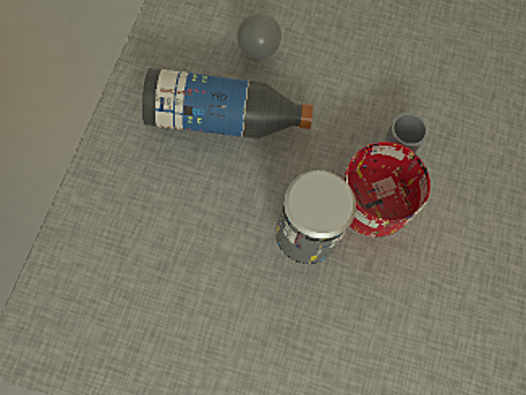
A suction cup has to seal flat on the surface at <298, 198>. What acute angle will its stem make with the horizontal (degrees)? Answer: 89
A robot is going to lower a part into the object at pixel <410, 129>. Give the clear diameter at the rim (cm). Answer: 3.8
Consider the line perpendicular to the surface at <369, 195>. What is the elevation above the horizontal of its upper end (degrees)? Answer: 90
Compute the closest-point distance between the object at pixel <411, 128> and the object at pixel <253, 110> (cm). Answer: 9.5
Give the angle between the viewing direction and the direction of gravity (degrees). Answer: 22
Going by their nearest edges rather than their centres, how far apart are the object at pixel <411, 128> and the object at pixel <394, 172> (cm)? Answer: 1.2
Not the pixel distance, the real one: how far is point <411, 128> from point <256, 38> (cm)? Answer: 22.1
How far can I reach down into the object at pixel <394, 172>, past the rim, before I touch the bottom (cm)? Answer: 6.3
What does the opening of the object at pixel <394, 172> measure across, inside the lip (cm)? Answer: 9.3
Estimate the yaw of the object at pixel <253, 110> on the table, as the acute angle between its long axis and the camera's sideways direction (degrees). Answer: 6
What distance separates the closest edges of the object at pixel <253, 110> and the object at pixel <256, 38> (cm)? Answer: 4.7
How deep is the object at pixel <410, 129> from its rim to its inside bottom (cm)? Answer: 4.3
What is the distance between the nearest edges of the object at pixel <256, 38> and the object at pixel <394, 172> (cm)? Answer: 17.8
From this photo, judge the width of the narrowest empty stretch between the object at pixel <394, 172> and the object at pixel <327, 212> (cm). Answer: 1.1
